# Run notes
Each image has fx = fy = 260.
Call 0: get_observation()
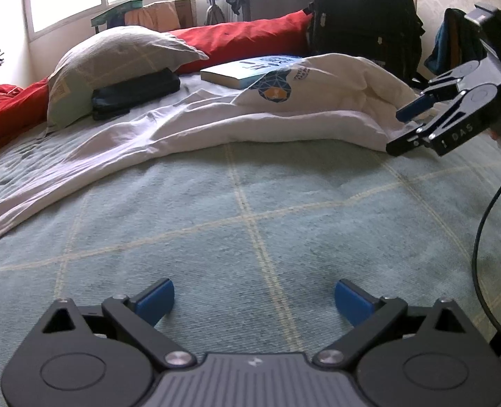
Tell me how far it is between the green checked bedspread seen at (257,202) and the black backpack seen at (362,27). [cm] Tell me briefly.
Approximately 68.7cm.

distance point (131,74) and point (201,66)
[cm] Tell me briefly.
I'd say 23.1cm.

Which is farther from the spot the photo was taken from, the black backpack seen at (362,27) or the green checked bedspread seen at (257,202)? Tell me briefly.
The black backpack.

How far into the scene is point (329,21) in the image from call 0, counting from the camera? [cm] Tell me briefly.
It's about 59.2cm away.

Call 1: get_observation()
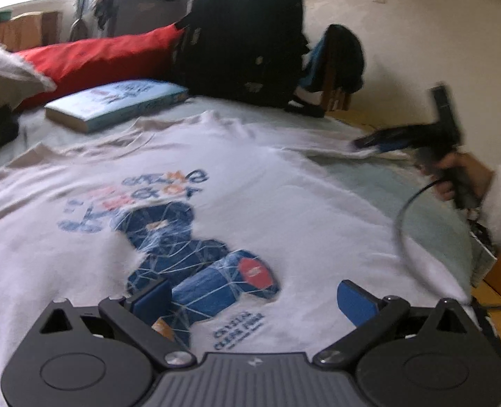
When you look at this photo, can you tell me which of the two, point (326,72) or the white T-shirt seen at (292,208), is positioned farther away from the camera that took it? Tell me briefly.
Point (326,72) is further.

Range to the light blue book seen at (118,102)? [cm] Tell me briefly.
39.6cm, roughly.

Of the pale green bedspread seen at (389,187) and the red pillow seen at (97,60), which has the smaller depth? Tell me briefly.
I'd say the pale green bedspread.

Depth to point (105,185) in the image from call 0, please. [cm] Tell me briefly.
25.2cm, roughly.

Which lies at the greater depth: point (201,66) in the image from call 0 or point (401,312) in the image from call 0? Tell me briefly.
Point (201,66) in the image from call 0, I'd say.

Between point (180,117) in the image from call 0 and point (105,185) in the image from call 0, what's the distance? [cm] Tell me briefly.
approx 12.5cm

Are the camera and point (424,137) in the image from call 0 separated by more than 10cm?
Yes

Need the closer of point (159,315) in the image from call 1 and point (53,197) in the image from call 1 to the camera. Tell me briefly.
Point (159,315) in the image from call 1 is nearer the lens.

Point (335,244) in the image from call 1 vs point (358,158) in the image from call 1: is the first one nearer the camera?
Yes

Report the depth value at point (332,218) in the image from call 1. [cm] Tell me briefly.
It's roughly 24.4cm from the lens.

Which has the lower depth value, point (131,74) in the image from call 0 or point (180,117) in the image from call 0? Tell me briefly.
Looks like point (180,117) in the image from call 0.

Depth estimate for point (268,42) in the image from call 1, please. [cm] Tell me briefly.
Depth: 57.3cm.

